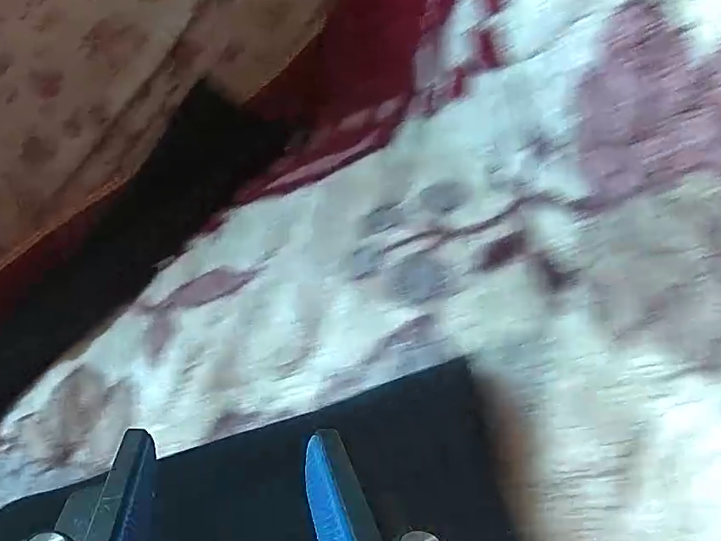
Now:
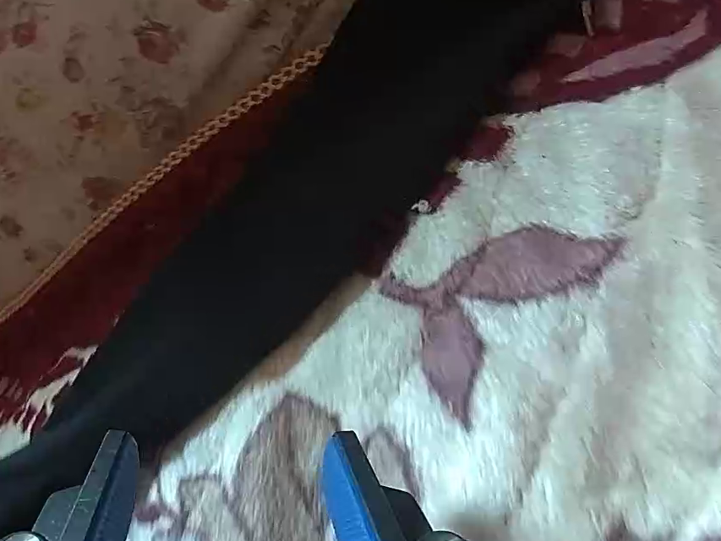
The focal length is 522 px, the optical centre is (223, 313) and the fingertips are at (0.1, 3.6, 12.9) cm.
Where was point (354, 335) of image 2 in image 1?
[116, 333]
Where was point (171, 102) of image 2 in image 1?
[40, 195]
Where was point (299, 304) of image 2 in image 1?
[91, 320]
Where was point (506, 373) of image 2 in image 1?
[183, 341]
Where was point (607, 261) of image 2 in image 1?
[247, 281]
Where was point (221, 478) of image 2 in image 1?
[37, 413]
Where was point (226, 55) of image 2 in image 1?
[77, 167]
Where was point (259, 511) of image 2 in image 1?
[55, 425]
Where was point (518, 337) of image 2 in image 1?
[194, 322]
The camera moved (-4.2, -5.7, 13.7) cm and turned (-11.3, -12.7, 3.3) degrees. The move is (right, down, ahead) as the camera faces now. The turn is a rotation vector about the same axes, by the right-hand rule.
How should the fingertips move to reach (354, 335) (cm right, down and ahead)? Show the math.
Match in image 1: (116, 333)
Lens distortion: small
With the camera's turn undone = (116, 333) rotated by (11.3, 12.7, -3.3) degrees = (231, 232)
Shift in x = 231 - 354 = -123 px
Pixels from centre = 231 - 223 = 8 px
Depth = (focal length * move right - pixels from centre * move ahead) / shift = (522 * (-4.2) - 8 * 13.7) / (-123) = (-2192.4 - 109.6) / (-123) = -2302 / (-123) = 18.7 cm
Right of the camera = (x - centre x) * depth / focal length = (354 - 223) * 18.7 / 522 = 4.7 cm
Down from the camera = (y - centre y) * depth / focal length = (335 - 313) * 18.7 / 522 = 0.8 cm
Offset = (right, down, depth) - fingertips = (4.7, 0.8, 18.7) - (0.1, 3.6, 12.9) = (4.6, -2.8, 5.8) cm
Between the fingers? no
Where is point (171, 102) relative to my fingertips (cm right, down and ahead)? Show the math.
Match in image 1: (40, 195)
Lens distortion: too large to triangulate
Depth ≈ 29.5 cm
Right of the camera ≈ -3.1 cm
Down from the camera ≈ -12.7 cm
Offset = (right, down, depth) - fingertips = (-3.1, -12.7, 29.5) - (0.1, 3.6, 12.9) = (-3.2, -16.3, 16.6) cm
Between the fingers? no
